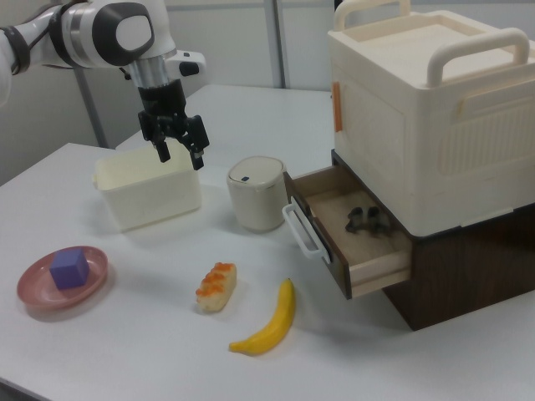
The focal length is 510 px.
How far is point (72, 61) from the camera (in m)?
0.776
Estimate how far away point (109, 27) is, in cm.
72.3
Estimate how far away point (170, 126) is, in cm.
90.5
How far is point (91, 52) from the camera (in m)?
0.738
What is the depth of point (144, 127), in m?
0.963
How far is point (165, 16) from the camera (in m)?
0.823
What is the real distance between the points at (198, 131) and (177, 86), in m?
0.085
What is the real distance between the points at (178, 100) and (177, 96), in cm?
0.7
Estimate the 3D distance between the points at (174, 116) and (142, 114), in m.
0.087
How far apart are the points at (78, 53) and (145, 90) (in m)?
0.145
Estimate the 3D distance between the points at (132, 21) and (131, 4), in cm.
3.3
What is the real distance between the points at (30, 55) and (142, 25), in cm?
17.0
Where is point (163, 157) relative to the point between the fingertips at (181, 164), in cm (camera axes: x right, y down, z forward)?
-3.9, -1.4, 1.7
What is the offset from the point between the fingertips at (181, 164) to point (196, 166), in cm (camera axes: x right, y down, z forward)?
3.4, 0.7, -3.7
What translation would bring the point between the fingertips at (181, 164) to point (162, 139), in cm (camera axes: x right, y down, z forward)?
-3.9, -4.9, 0.9
